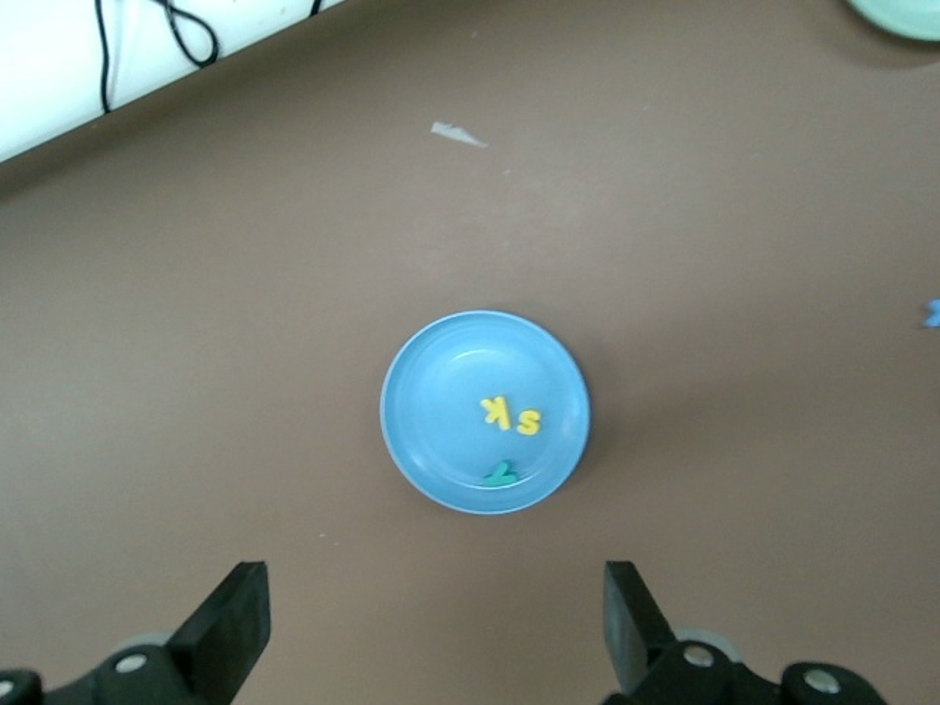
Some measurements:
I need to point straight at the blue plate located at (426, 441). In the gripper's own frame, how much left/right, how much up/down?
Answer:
left by 3.8 centimeters, down by 5.4 centimeters
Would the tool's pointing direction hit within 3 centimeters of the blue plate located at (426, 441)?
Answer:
nope
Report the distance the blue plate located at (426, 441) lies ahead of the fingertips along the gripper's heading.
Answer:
39.6 centimeters
